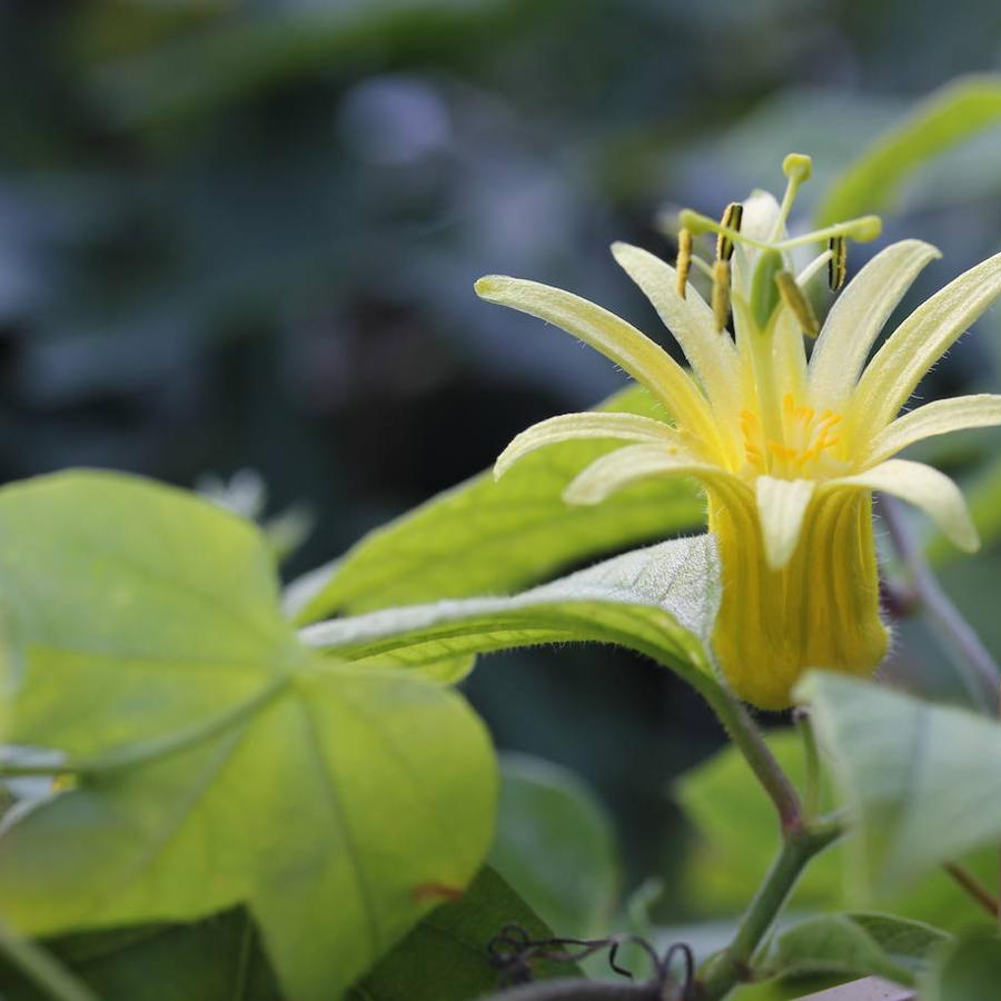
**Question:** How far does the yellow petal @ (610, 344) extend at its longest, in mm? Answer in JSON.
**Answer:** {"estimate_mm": 28}

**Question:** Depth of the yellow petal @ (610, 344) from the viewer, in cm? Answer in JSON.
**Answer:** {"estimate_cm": 24.0}

